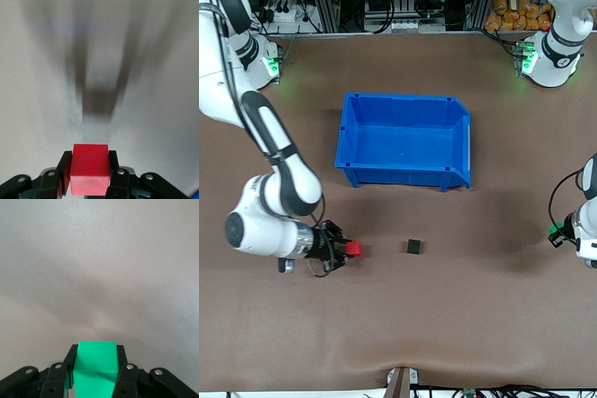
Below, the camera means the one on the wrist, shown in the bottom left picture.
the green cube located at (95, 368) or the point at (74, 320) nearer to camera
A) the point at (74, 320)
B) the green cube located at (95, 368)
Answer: B) the green cube located at (95, 368)
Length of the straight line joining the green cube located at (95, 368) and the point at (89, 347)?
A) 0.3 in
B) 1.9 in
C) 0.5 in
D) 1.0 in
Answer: D) 1.0 in
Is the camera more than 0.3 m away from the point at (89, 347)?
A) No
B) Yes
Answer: A) No
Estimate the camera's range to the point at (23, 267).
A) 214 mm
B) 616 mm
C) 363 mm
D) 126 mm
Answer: A) 214 mm
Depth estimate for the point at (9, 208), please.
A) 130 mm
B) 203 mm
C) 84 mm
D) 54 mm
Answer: B) 203 mm
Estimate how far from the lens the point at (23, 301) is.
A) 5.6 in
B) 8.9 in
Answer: B) 8.9 in
